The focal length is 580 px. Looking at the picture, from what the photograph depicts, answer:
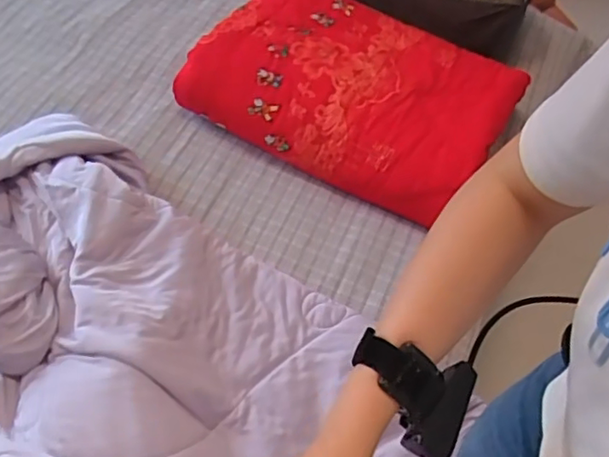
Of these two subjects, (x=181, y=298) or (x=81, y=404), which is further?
(x=181, y=298)

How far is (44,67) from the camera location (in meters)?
1.181

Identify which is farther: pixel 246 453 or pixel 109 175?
pixel 109 175

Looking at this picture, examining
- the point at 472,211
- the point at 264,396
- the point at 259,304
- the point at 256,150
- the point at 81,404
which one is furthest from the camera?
the point at 256,150

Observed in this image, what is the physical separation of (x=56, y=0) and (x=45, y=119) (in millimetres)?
433

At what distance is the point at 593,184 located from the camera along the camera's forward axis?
343 millimetres

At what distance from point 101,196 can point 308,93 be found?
1.277 feet

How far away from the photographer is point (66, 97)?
44.32 inches

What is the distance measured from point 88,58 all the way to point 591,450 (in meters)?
1.155

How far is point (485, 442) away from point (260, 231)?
1.644 ft

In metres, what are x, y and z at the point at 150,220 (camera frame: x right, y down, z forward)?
(-0.241, -0.012, 0.910)

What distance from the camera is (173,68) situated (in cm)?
119.0

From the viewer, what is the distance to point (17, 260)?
0.843 m

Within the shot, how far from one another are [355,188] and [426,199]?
12.5 cm

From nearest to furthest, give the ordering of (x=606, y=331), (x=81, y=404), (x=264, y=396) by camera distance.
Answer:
(x=606, y=331)
(x=81, y=404)
(x=264, y=396)

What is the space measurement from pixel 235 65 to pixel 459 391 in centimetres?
78.9

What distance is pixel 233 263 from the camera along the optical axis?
916 millimetres

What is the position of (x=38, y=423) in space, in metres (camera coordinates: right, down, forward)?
(-0.334, 0.245, 0.726)

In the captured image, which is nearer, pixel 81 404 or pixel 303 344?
pixel 81 404

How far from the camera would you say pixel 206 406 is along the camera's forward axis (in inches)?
30.88

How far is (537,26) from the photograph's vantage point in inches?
53.49

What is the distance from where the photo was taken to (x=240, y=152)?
1097 mm

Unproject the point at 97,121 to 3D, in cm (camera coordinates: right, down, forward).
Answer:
(-39.1, -20.1, 110.1)
